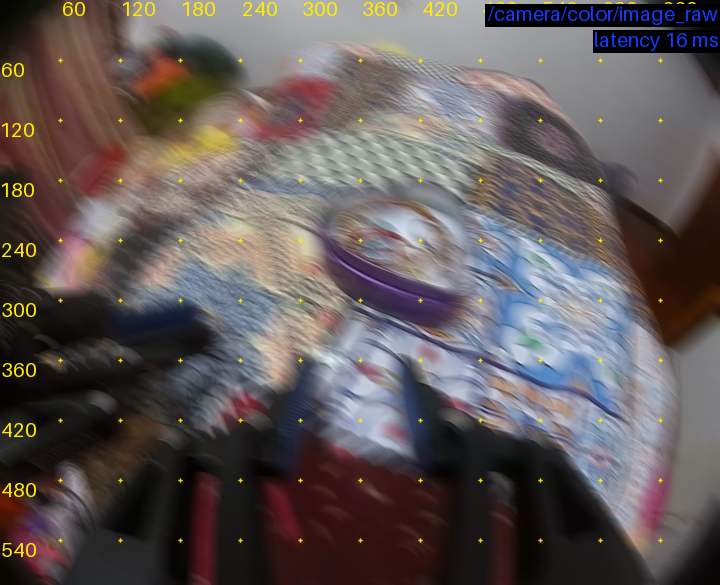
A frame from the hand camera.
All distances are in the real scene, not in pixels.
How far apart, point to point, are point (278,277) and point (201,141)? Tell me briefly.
distance from point (278,277) to point (201,141) is roughly 58.3 cm
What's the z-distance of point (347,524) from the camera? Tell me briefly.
From the lens, point (347,524) is about 8.6 cm away.
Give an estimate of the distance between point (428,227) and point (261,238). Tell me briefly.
Point (428,227) and point (261,238) sit about 12.3 cm from each other.
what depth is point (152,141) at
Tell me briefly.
The camera is separated from point (152,141) by 71.8 cm.
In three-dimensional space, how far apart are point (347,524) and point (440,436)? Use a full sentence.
The segment joining point (347,524) and point (440,436) has a length of 6.1 cm.
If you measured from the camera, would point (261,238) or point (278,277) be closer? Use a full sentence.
Comparing how far point (261,238) and point (278,277) are from the camera, the nearer is point (278,277).
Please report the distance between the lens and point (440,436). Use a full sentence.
In this image, the depth of point (440,436) is roughly 7.1 cm.
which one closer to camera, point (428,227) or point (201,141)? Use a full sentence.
Of point (428,227) and point (201,141), the camera is closer to point (428,227).
